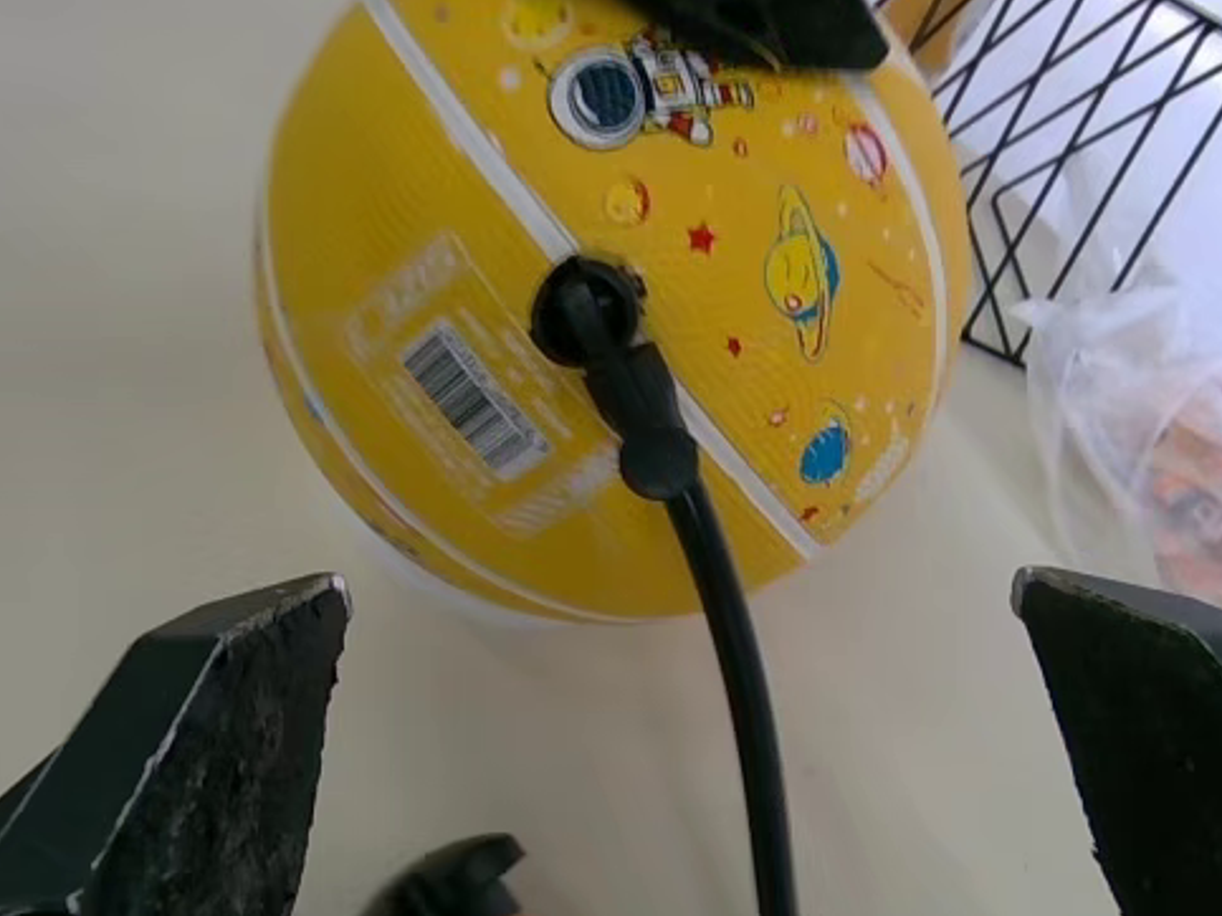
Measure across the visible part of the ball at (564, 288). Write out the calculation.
Actual size ~ 15.0 cm
Edge pixels: (264, 204), (939, 394)
Apparent size = sqrt((939 - 264)**2 + (394 - 204)**2) = 701 px
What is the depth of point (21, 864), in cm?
5.7
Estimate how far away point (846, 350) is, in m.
0.198
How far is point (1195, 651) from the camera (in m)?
0.073
